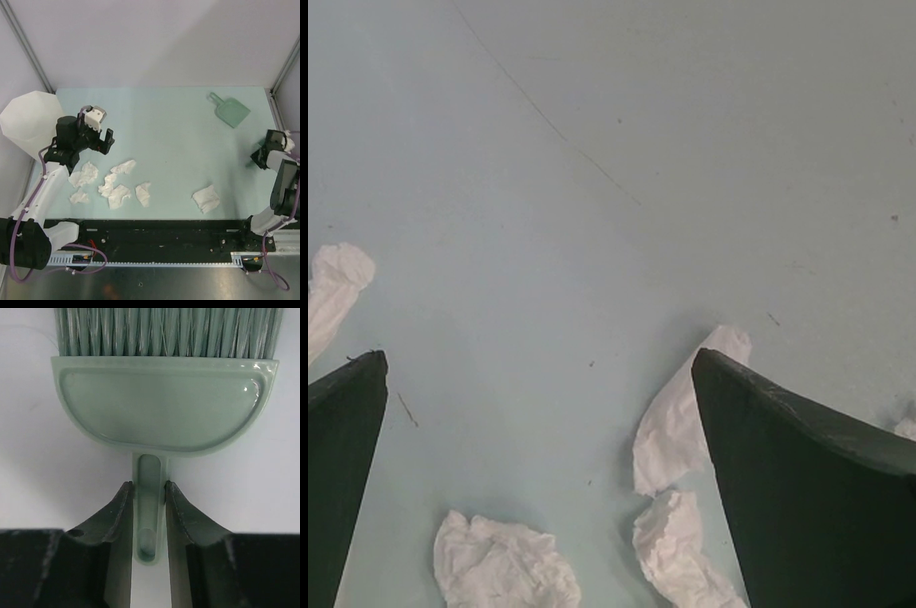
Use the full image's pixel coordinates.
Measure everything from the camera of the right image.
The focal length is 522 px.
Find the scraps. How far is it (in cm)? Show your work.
Position in the image: (503, 561)
Opposite edges: (433, 559), (564, 559)
Span in pixels = 564 - 433 = 131 px
Actual span: about 7.9 cm
Distance = focal length * actual span / span in pixels = 522 * 7.9 / 131 = 31.5 cm
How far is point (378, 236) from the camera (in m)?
0.369
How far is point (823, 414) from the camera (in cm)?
9.8
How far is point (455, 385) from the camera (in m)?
0.337
